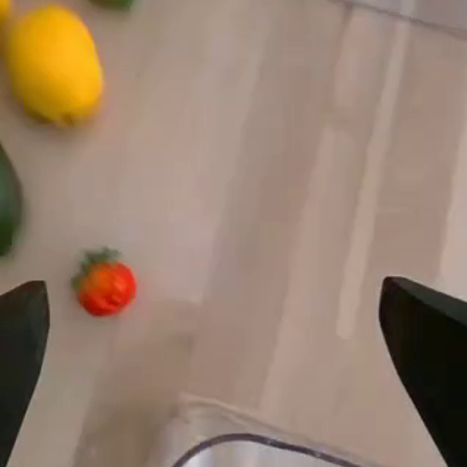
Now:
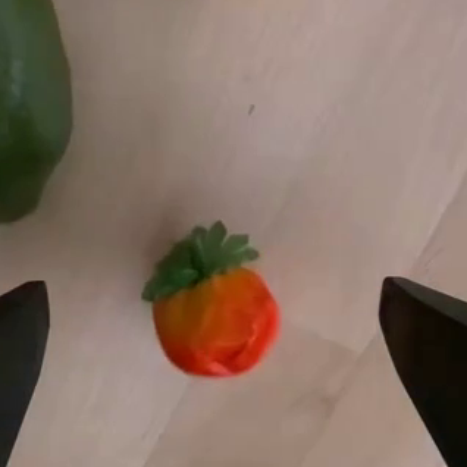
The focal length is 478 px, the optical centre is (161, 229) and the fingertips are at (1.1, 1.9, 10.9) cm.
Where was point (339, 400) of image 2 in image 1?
[196, 334]
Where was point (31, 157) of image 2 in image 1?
[9, 225]
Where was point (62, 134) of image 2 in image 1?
[18, 214]
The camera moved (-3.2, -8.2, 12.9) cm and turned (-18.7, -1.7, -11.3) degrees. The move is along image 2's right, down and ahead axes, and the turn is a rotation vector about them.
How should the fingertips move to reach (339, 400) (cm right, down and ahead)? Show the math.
In image 1: (196, 334)
Lens distortion: small
Without the rotation = (196, 334) rotated by (18.7, 1.7, 11.3) degrees = (204, 183)
Parallax in y = 183 − 400 = -217 px
Pixels from centre = 183 − 229 = -46 px
Depth = (focal length × move down − pixels from centre × move ahead) / parallax = (478 × (-8.2) − (-46) × 12.9) / (-217) = (-3919.6 − (-593.4)) / (-217) = -3326.2 / (-217) = 15.3 cm
Right of the camera = (x − centre x) × depth / focal length = (339 − 161) × 15.3 / 478 = 5.7 cm
Down from the camera = (y − centre y) × depth / focal length = (400 − 229) × 15.3 / 478 = 5.5 cm
Offset = (right, down, depth) − fingertips = (5.7, 5.5, 15.3) − (1.1, 1.9, 10.9) = (4.6, 3.6, 4.4) cm
Between the fingers? no
